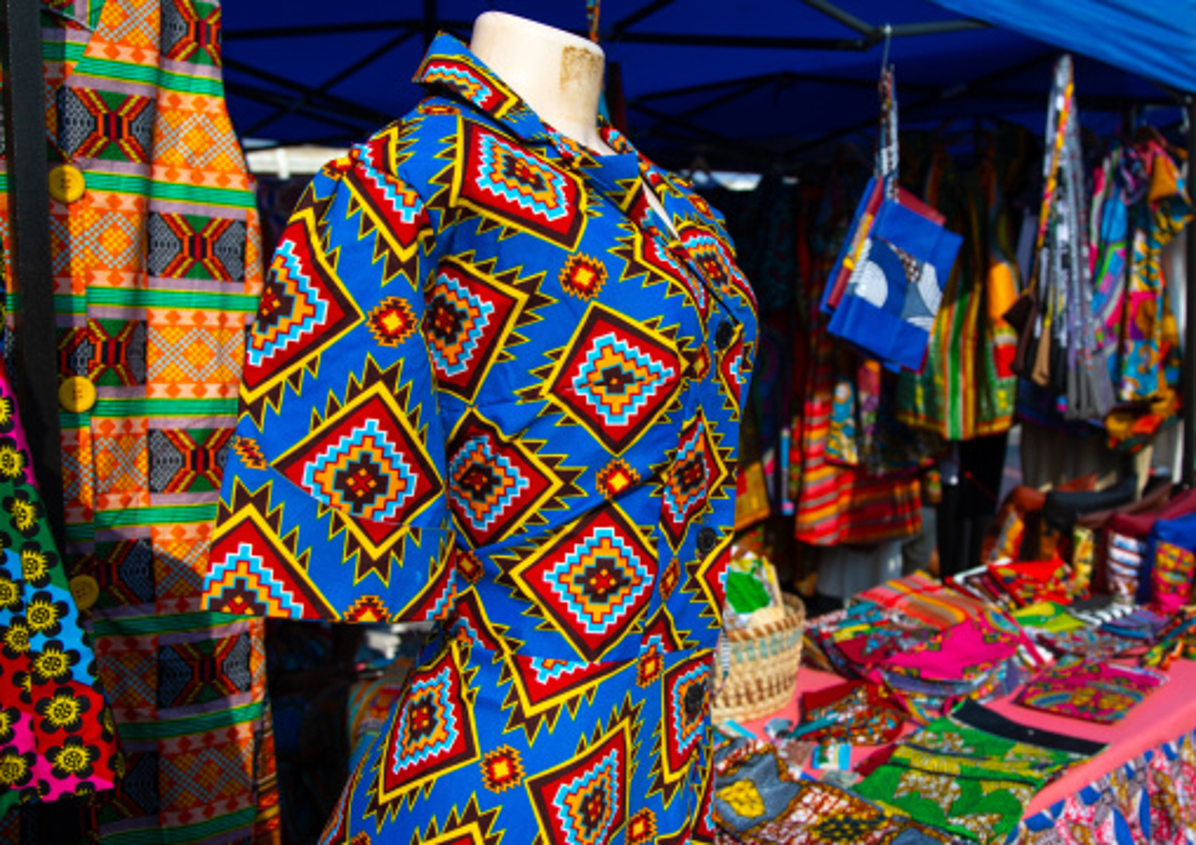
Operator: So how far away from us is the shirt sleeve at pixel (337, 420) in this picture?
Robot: ~108.8 cm
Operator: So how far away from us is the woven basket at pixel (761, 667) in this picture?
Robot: ~177.5 cm
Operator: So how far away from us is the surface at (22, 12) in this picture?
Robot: ~114.2 cm
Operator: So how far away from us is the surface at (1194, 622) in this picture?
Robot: ~216.1 cm
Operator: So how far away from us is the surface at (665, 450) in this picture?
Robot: ~117.4 cm
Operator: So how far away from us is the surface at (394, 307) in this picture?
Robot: ~109.8 cm
